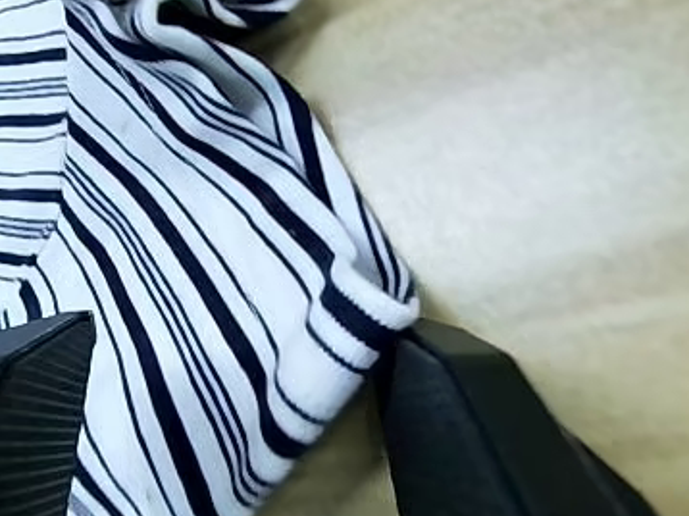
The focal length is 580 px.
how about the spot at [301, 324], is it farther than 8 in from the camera No.
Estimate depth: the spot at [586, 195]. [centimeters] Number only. 9.0
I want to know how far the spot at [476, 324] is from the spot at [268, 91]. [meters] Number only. 0.055
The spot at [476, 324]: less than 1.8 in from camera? No.
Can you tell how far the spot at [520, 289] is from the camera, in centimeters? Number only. 9.2
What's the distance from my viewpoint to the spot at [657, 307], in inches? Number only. 3.3
